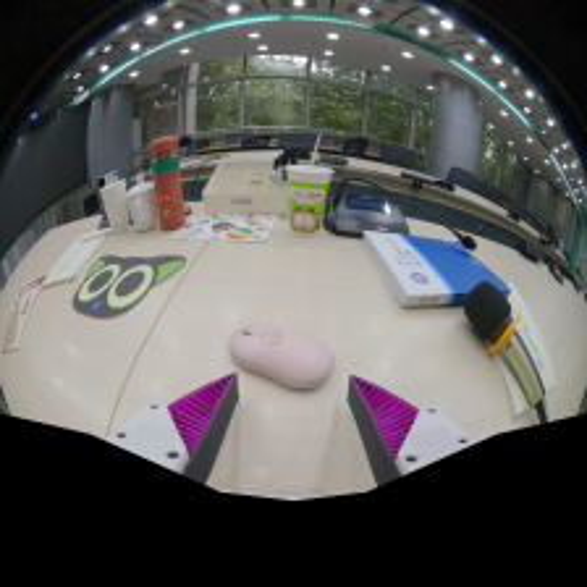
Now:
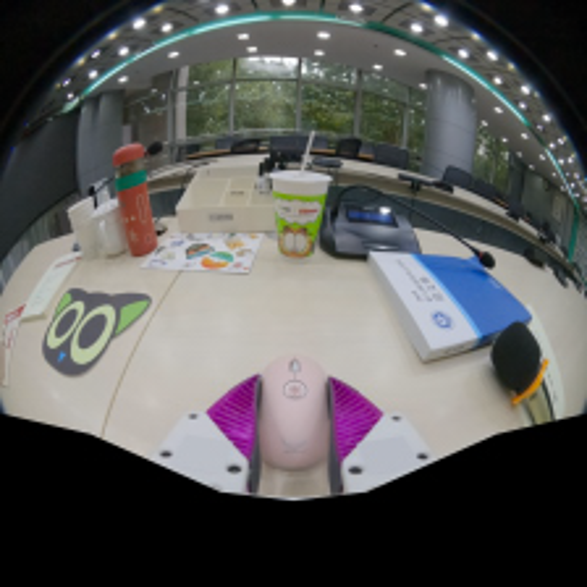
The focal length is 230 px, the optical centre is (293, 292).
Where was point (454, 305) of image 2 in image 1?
[432, 270]
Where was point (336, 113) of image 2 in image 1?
[345, 112]
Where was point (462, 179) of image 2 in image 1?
[466, 180]
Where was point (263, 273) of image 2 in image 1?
[278, 243]
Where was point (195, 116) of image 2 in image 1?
[204, 111]
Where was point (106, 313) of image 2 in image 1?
[143, 270]
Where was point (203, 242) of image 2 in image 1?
[226, 221]
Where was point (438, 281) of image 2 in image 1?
[420, 254]
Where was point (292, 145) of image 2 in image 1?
[300, 142]
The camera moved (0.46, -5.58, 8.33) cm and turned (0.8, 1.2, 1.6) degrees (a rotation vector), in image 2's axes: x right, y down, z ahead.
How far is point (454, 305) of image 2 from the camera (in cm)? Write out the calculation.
Match in image 1: (432, 270)
Lens distortion: too large to triangulate
Depth by eye ≈ 25.7 cm
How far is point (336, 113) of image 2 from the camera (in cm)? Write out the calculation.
Match in image 1: (345, 112)
Lens distortion: too large to triangulate
Depth by eye ≈ 365.3 cm
